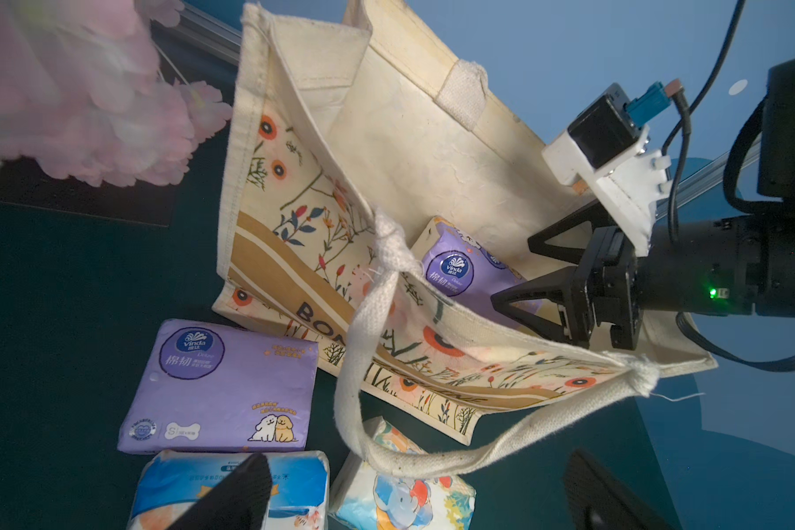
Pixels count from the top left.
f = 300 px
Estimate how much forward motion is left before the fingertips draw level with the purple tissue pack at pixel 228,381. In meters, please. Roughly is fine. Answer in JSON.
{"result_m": 0.12}
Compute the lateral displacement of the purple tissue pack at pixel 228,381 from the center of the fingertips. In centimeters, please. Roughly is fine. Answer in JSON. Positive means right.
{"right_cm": -16}
